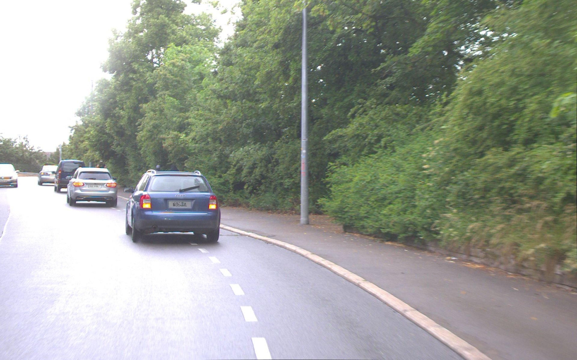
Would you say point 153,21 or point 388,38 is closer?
point 388,38

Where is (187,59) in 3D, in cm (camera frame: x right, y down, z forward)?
(-441, -517, 4583)

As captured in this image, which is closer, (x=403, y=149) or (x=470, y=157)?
(x=470, y=157)

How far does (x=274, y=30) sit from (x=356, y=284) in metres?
20.2

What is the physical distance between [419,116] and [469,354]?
14670 millimetres

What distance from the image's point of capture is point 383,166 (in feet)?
68.8

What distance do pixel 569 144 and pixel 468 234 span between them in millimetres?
2724

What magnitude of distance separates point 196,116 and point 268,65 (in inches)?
538

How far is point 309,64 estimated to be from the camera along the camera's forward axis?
1079 inches

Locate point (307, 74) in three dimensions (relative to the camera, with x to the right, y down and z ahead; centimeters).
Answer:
(56, -272, 2756)

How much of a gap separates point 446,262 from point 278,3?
60.1ft

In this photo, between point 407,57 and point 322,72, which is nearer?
point 407,57

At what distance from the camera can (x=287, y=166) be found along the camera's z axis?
35.7m

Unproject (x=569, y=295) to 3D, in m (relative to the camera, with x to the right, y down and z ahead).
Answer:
(3.18, 1.34, 11.55)

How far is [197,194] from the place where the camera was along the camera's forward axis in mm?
19463

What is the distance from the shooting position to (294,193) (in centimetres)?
3554

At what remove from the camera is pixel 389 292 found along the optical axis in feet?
38.7

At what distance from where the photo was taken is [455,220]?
53.8 ft

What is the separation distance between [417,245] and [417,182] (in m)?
1.19

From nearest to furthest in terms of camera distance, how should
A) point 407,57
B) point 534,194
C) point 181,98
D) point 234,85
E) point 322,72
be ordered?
point 534,194
point 407,57
point 322,72
point 234,85
point 181,98

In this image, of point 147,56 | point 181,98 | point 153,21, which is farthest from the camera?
point 153,21

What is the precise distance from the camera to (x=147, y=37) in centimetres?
5252

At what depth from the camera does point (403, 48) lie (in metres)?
29.2
